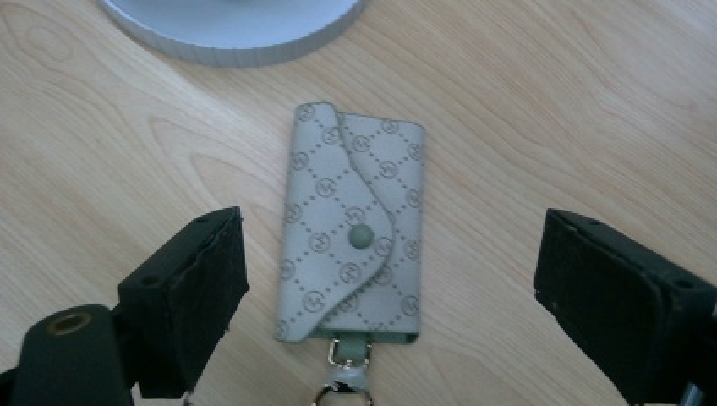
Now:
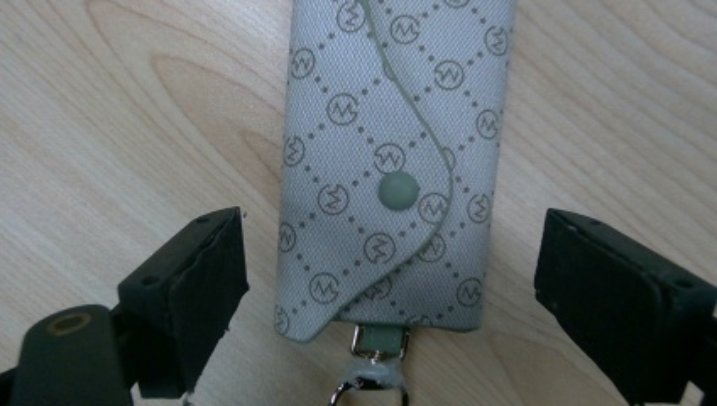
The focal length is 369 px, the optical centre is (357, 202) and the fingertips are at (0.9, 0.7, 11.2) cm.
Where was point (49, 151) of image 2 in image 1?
[105, 217]
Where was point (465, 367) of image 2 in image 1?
[413, 376]
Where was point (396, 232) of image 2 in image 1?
[360, 262]
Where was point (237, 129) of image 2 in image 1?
[250, 205]
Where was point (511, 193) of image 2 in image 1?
[434, 247]
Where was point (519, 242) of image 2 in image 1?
[442, 279]
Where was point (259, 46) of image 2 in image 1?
[269, 153]
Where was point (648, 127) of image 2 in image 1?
[512, 204]
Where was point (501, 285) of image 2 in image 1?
[432, 310]
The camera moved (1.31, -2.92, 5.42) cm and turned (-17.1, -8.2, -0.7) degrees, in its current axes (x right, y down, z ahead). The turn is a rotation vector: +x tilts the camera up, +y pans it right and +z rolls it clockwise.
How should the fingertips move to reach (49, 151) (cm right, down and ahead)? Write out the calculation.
In image 1: (105, 217)
Lens distortion: small
Corrected for the turn = (105, 217) rotated by (17.1, 8.2, 0.7) degrees = (170, 105)
Parallax in x = 170 - 49 = 121 px
Pixels from centre = 170 - 357 = -187 px
Depth = (focal length * move right - pixels from centre * move ahead) / parallax = (369 * 1.31 - (-187) * 5.42) / 121 = (483.39 - (-1013.54)) / 121 = 1496.93 / 121 = 12.4 cm
Right of the camera = (x - centre x) * depth / focal length = (49 - 357) * 12.4 / 369 = -10.4 cm
Down from the camera = (y - centre y) * depth / focal length = (151 - 202) * 12.4 / 369 = -1.7 cm
From the fingertips = (right, down, depth) - fingertips = (-10.4, -1.7, 12.4) - (0.9, 0.7, 11.2) = (-11.3, -2.4, 1.2) cm
Between the fingers? no
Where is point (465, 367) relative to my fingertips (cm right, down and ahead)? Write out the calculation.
In image 1: (413, 376)
Lens distortion: small
Corrected for the turn = (413, 376) rotated by (17.1, 8.2, 0.7) degrees = (460, 259)
Parallax in y = 259 - 367 = -108 px
Pixels from centre = 259 - 202 = 57 px
Depth = (focal length * move down - pixels from centre * move ahead) / parallax = (369 * (-2.92) - 57 * 5.42) / (-108) = (-1077.48 - 308.94) / (-108) = -1386.42 / (-108) = 12.8 cm
Right of the camera = (x - centre x) * depth / focal length = (465 - 357) * 12.8 / 369 = 3.7 cm
Down from the camera = (y - centre y) * depth / focal length = (367 - 202) * 12.8 / 369 = 5.7 cm
From the fingertips = (right, down, depth) - fingertips = (3.7, 5.7, 12.8) - (0.9, 0.7, 11.2) = (2.8, 5.0, 1.6) cm
Between the fingers? no
